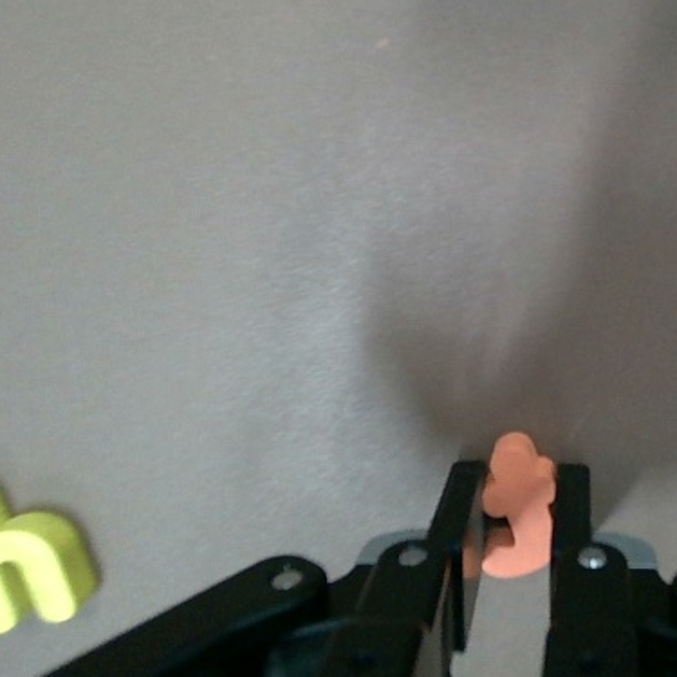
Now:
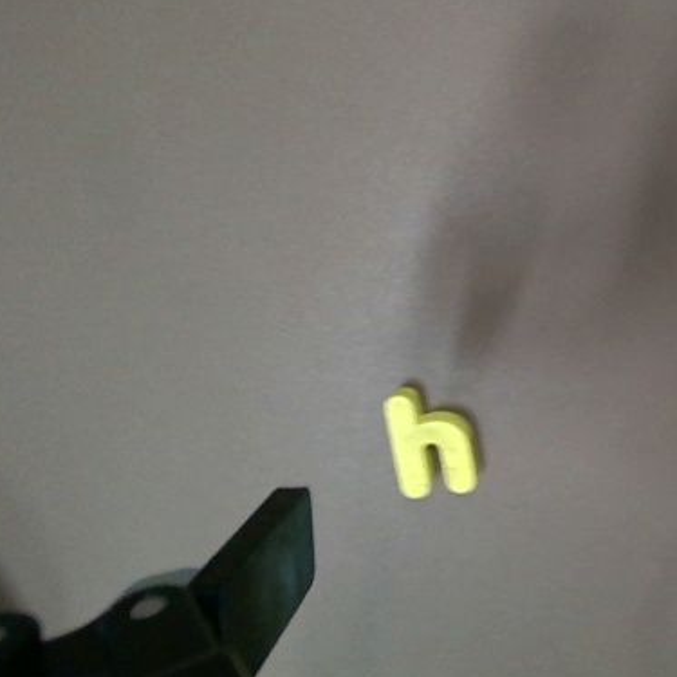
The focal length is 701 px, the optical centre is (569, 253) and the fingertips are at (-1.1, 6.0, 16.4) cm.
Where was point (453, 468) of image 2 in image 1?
[41, 590]
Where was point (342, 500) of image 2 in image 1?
out of view
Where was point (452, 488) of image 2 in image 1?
[47, 618]
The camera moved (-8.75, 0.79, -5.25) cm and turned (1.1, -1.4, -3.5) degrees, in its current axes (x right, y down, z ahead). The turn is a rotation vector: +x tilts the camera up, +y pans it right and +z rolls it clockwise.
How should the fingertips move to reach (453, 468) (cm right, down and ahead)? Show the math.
In image 1: (41, 590)
Lens distortion: small
With the camera's turn undone = (41, 590) rotated by (-1.1, 1.4, 3.5) degrees = (43, 568)
Parallax in x = 43 - 453 = -410 px
Pixels from centre = 43 - 569 = -526 px
Depth = (focal length * move right - pixels from centre * move ahead) / parallax = (701 * (-8.75) - (-526) * (-5.25)) / (-410) = (-6133.75 - 2761.5) / (-410) = -8895.25 / (-410) = 21.7 cm
Right of the camera = (x - centre x) * depth / focal length = (453 - 569) * 21.7 / 701 = -3.6 cm
Down from the camera = (y - centre y) * depth / focal length = (468 - 253) * 21.7 / 701 = 6.7 cm
Offset = (right, down, depth) - fingertips = (-3.6, 6.7, 21.7) - (-1.1, 6.0, 16.4) = (-2.5, 0.7, 5.3) cm
Would the fingertips close on that exact spot? no
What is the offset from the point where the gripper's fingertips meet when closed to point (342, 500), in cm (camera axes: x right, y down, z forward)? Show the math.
In image 1: out of view, so can't triangulate
Estimated depth ≈ 22.6 cm
Right of the camera = (x - centre x) * depth / focal length = (342 - 569) * 22.6 / 701 = -7.3 cm
Down from the camera = (y - centre y) * depth / focal length = (500 - 253) * 22.6 / 701 = 8.0 cm
Offset = (right, down, depth) - fingertips = (-7.3, 8.0, 22.6) - (-1.1, 6.0, 16.4) = (-6.2, 2.0, 6.2) cm
Would the fingertips close on that exact spot? no
